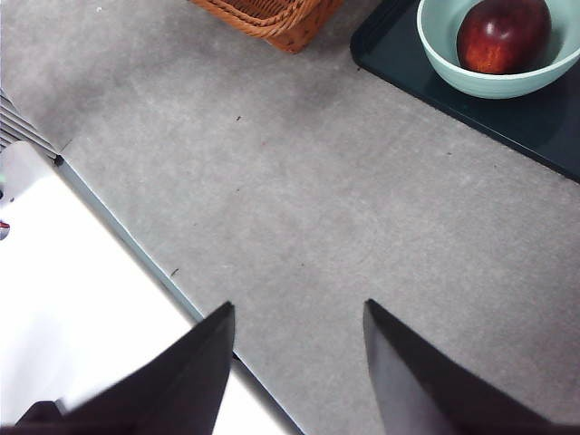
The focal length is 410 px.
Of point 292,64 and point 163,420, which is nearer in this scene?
point 163,420

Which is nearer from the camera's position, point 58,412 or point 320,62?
point 58,412

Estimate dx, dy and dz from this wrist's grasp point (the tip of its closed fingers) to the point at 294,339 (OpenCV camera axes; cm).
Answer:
(-0.3, 6.2, 18.1)

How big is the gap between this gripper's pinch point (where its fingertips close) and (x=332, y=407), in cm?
18.9

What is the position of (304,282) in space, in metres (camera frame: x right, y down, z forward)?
(0.006, 0.051, 0.317)

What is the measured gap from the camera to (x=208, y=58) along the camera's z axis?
436 mm

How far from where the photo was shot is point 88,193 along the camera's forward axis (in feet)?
1.387

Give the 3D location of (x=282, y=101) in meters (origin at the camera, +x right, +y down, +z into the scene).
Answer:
(-0.014, -0.108, 0.387)

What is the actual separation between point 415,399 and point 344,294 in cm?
22.5

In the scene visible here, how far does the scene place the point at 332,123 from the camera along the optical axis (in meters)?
0.361

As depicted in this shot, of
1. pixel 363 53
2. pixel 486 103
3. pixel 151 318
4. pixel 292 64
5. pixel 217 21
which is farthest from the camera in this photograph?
pixel 217 21

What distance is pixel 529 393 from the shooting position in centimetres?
25.0

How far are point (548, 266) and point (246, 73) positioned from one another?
0.313m

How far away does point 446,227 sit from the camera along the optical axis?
0.300 metres

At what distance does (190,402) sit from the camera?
8.6cm

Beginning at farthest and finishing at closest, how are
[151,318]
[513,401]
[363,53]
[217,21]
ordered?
[217,21] → [363,53] → [151,318] → [513,401]

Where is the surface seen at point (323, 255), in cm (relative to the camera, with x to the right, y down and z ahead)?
(2.0, 3.1, 32.0)

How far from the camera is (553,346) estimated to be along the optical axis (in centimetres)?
25.5

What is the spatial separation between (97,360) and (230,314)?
289 mm

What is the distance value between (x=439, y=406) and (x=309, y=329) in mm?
239

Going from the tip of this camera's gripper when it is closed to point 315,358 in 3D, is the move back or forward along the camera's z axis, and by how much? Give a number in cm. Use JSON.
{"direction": "forward", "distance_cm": 17.2}

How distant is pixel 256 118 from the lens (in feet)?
1.275

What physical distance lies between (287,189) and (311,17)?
0.519 feet

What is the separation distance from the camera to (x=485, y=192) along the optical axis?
0.986ft

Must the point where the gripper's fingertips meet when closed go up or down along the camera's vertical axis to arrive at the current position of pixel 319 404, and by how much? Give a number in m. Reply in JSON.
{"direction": "down", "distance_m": 0.101}

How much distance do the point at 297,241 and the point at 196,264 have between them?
93 millimetres

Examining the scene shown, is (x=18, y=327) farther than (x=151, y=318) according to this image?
Yes
